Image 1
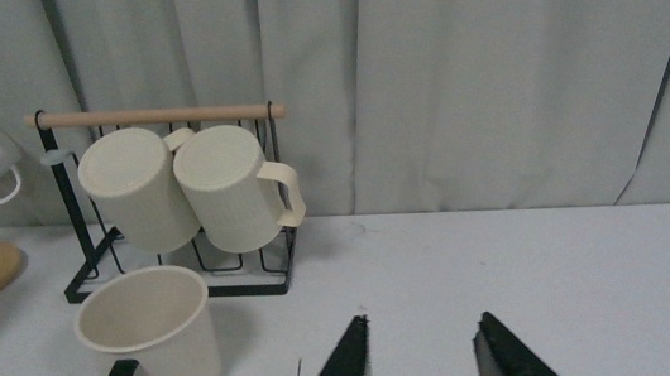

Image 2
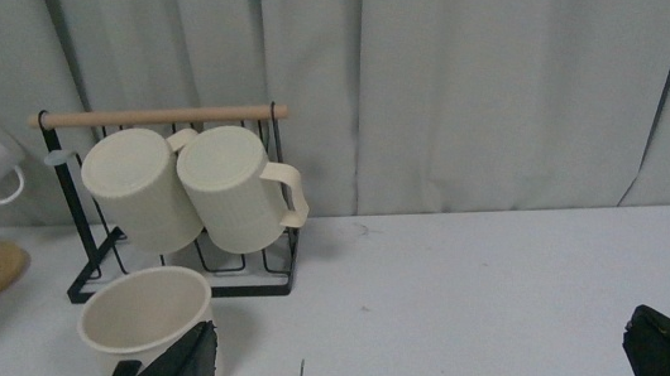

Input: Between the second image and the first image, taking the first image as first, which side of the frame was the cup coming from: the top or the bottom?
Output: The bottom.
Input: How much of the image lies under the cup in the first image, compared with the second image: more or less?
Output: Less.
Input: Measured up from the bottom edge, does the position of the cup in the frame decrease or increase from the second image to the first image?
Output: Decrease.
